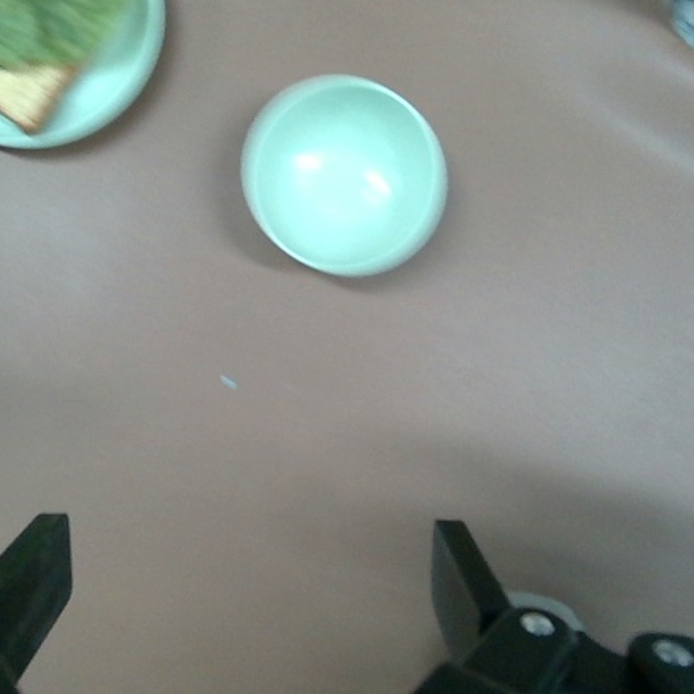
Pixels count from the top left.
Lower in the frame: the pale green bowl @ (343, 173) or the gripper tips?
the gripper tips
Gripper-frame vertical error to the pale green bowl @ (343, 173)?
146 mm up
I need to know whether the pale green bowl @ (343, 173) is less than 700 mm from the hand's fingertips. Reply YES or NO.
YES
